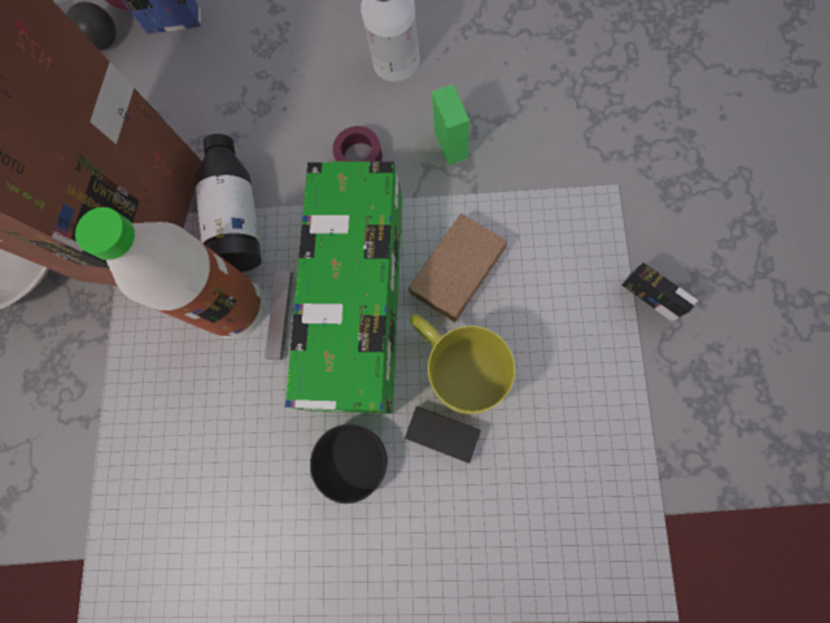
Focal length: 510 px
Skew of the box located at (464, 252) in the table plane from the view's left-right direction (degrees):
56 deg
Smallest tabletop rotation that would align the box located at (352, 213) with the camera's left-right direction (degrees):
88 deg
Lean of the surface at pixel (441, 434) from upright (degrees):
90 deg
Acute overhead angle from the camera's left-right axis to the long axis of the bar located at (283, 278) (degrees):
87 deg
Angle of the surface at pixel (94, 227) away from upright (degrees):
90 deg
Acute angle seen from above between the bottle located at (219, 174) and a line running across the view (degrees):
78 deg
